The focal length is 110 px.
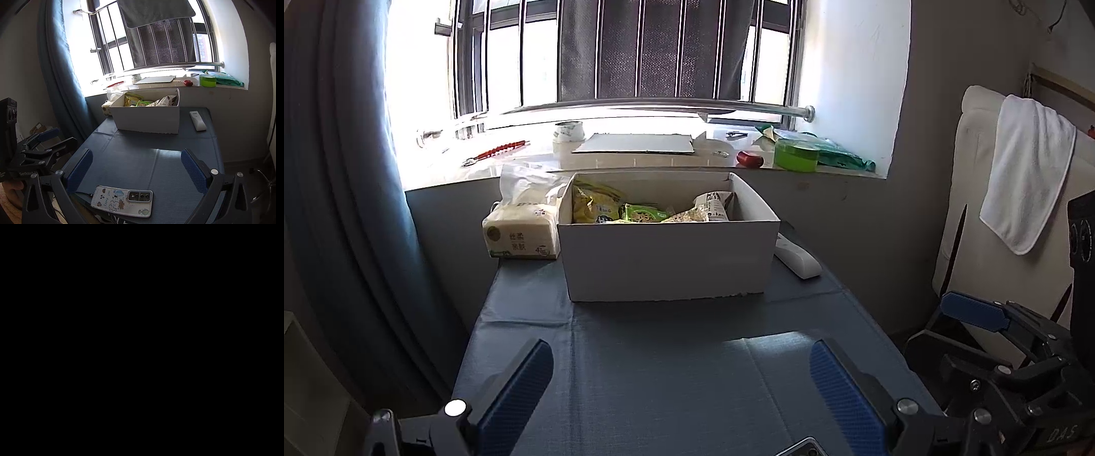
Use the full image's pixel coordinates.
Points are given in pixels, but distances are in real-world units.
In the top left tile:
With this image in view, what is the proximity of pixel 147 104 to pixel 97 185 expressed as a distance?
396 mm

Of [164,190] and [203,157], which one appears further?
[203,157]

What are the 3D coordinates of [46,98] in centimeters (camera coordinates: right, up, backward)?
(-86.7, 19.7, -74.3)

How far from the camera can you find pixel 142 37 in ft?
2.461

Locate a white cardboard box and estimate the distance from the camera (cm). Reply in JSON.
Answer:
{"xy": [146, 119], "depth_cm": 39.4}

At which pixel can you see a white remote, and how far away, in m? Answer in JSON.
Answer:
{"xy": [197, 121], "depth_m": 0.377}

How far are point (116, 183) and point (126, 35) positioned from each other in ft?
3.650

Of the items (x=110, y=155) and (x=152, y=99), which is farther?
(x=152, y=99)

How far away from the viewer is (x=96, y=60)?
96.2 cm

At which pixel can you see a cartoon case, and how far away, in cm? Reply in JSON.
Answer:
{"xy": [122, 200], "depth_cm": 20.2}

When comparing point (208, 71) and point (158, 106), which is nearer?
point (158, 106)

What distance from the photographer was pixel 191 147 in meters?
0.308

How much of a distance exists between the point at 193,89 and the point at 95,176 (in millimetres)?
576

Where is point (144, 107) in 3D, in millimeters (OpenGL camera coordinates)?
(29, 41, -370)

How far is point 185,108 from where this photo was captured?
0.525m

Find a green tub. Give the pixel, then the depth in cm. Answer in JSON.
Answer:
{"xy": [207, 80], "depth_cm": 41.5}

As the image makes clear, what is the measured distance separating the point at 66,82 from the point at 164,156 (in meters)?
0.728

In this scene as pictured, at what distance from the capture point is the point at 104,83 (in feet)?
3.584

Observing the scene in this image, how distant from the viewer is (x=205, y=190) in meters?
0.053

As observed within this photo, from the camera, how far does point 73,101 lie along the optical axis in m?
0.660

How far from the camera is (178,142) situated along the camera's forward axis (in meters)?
0.345
